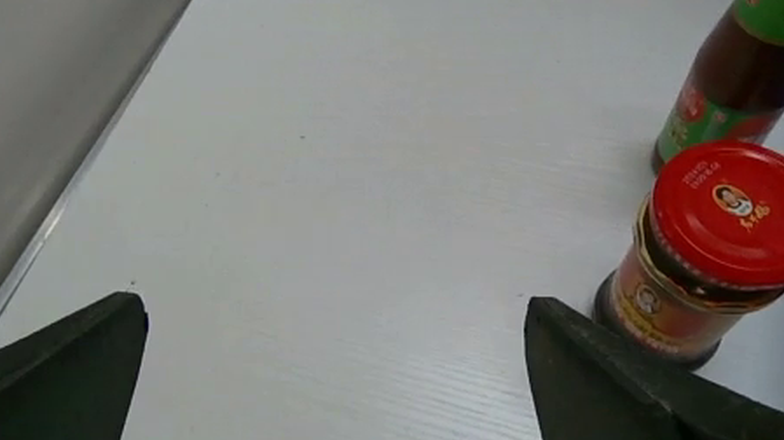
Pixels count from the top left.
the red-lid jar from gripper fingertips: 19cm.
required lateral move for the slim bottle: Right.
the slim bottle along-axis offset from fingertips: 19cm.
